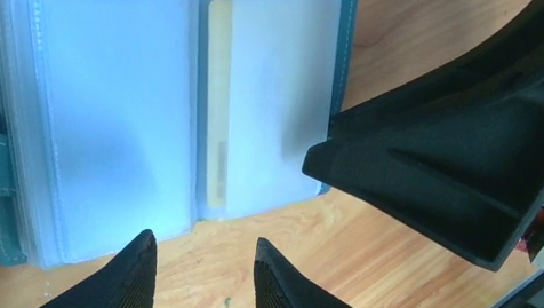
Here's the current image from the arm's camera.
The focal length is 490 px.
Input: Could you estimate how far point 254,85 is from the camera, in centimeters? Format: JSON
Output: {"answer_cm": 20.0}
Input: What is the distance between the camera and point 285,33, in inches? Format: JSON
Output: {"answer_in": 7.9}
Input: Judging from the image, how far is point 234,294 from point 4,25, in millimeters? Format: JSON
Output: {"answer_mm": 166}
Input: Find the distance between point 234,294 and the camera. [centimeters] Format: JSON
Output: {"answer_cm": 24.7}
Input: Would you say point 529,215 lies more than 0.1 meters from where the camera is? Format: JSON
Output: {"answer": true}
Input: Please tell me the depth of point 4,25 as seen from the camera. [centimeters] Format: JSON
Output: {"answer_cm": 13.7}
